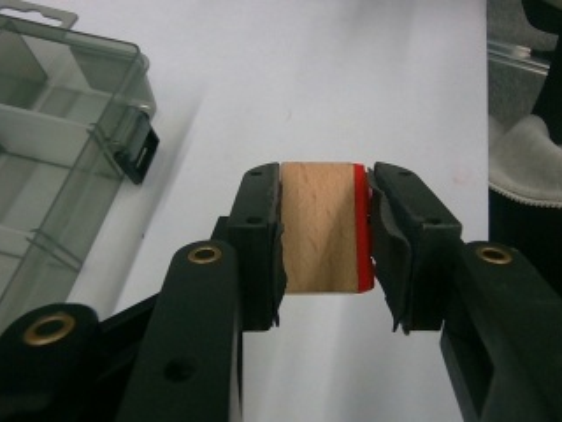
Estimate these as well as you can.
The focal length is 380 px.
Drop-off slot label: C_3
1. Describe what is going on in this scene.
A black two-fingered gripper is holding an object between its jaws above a pale, flat surface. A see-through plastic case with compartments sits to the left. At the right edge, part of some dark and light grey fabric is visible.
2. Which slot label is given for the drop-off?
The drop-off slot label is C_3.
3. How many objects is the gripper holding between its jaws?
Just one
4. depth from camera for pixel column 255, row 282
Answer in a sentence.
It's roughly 8.2 cm from the lens.
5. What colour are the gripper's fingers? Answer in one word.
Black
